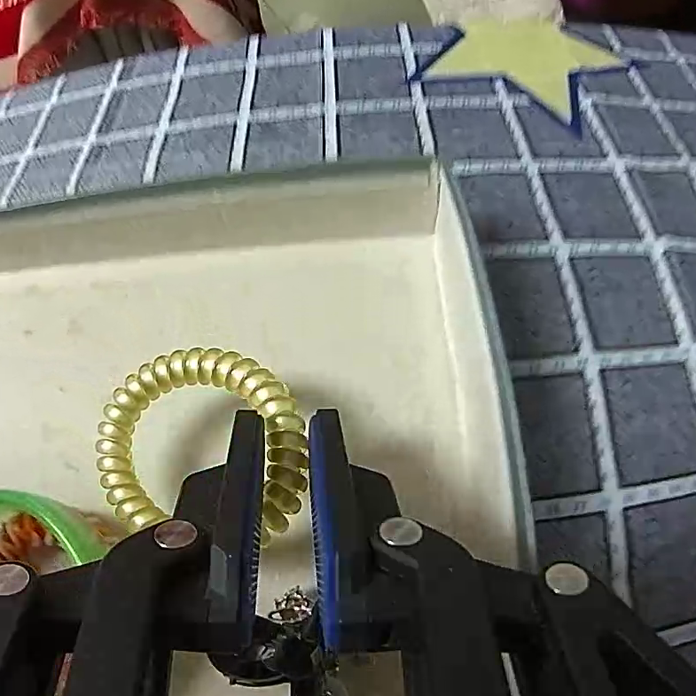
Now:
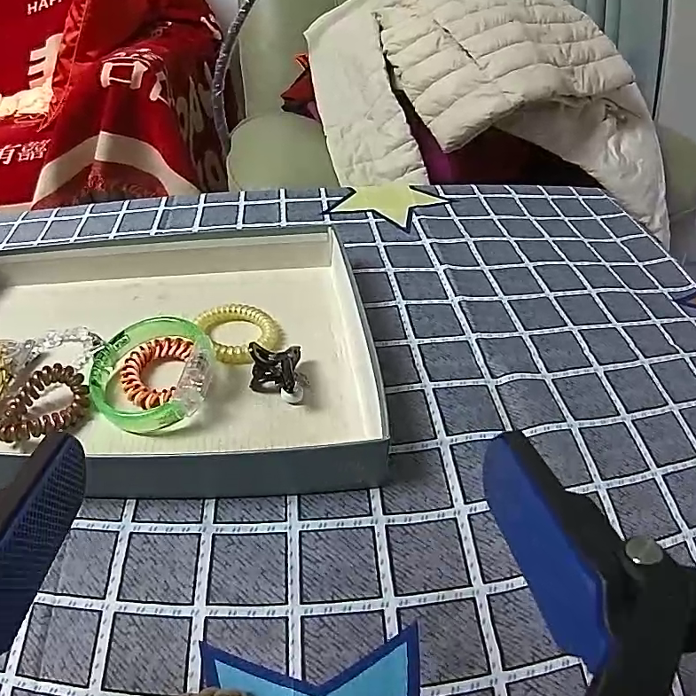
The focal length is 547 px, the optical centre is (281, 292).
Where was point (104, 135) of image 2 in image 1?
out of view
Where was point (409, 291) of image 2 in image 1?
[603, 318]
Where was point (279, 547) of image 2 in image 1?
out of view
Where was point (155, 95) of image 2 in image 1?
out of view
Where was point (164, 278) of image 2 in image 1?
[84, 274]
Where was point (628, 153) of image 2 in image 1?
out of view
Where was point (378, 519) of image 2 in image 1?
out of view
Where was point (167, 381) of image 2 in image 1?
hidden
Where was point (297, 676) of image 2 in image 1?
out of view
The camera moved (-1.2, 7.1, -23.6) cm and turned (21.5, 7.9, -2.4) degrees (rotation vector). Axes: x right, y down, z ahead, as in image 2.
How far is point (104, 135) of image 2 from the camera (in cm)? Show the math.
In image 1: out of view, so can't triangulate
Depth ≈ 93.8 cm
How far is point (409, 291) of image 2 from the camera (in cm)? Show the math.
In image 1: (603, 318)
Lens distortion: too large to triangulate
Depth ≈ 38.7 cm
